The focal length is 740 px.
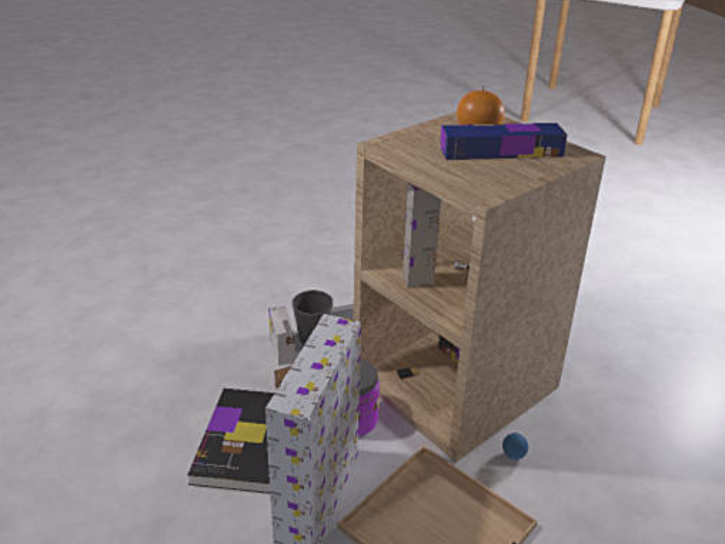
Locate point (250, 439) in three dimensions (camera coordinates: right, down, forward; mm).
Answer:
(-182, 271, 1234)

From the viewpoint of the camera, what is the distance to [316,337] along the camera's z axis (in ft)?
3.441

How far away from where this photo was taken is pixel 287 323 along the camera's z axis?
1.400 m

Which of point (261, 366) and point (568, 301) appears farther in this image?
point (261, 366)

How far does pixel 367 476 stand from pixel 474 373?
0.244 metres

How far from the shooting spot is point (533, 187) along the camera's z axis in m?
1.019

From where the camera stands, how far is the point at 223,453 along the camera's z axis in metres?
1.208

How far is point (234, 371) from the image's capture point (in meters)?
1.399

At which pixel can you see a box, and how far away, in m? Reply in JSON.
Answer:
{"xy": [421, 237], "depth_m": 1.156}

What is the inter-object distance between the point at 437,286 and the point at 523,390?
0.246m

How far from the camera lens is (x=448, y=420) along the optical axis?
1.280 m

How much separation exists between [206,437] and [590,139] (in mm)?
1643

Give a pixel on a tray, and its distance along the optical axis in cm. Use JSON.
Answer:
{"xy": [438, 530], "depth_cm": 111.7}

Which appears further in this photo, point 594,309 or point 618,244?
point 618,244

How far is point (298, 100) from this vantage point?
8.394 ft

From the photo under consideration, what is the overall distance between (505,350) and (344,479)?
0.321 m

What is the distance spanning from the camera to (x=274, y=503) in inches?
40.50

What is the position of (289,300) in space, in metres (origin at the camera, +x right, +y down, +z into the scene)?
(-0.156, 0.060, 1.586)
